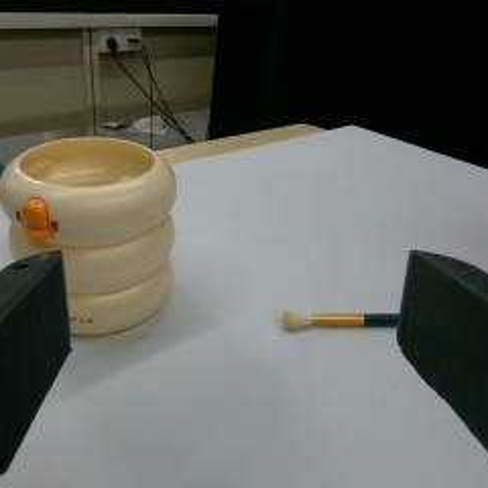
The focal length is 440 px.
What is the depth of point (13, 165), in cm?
24.7
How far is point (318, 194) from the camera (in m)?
0.476
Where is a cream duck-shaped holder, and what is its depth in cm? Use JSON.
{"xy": [86, 188], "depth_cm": 22.6}
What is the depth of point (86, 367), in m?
0.251
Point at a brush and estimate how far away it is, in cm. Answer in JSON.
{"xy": [295, 320], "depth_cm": 28.4}
